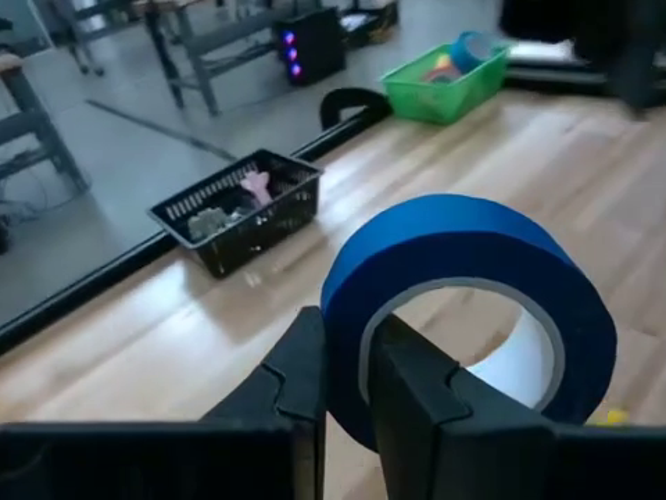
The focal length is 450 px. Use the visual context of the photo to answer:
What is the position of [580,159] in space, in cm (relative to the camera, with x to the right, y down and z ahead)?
(25.3, -9.4, 48.1)

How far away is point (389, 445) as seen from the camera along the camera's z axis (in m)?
0.077

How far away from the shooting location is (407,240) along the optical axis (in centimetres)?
8.6

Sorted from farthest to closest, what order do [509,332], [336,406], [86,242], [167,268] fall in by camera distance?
1. [86,242]
2. [167,268]
3. [509,332]
4. [336,406]

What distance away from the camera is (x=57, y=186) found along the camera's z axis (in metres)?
2.784

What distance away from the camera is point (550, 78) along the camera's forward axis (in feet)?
1.979

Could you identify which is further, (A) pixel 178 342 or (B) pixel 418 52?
(B) pixel 418 52

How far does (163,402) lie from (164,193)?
2.349 meters

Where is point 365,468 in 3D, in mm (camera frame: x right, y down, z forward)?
(19, 128, 263)

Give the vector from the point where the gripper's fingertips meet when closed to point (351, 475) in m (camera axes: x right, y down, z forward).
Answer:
(0.009, 0.111, 0.152)

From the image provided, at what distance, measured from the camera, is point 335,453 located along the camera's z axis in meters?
0.273

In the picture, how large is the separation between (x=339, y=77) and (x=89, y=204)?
203.3 centimetres

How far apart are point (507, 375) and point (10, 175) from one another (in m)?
3.651

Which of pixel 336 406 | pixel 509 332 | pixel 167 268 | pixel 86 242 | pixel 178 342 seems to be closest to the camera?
pixel 336 406

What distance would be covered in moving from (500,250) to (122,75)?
5.262 metres

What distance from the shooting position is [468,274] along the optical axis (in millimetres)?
87

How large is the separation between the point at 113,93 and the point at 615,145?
4.595 metres

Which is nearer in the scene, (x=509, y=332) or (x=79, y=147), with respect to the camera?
(x=509, y=332)

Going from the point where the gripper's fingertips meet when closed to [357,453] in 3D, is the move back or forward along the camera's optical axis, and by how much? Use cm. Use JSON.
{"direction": "forward", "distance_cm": 16.2}

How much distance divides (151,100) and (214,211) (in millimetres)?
3928

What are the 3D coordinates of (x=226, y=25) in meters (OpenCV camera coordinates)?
(-0.792, -1.663, 3.285)

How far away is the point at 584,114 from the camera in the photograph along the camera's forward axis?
21.78 inches

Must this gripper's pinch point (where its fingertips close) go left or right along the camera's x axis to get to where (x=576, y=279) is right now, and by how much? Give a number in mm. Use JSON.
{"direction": "right", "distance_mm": 43}

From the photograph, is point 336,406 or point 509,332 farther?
point 509,332

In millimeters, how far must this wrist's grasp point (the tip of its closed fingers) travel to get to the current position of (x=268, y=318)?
272

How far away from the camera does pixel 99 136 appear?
10.998 feet

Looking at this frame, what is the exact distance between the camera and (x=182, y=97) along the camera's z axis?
3.737m
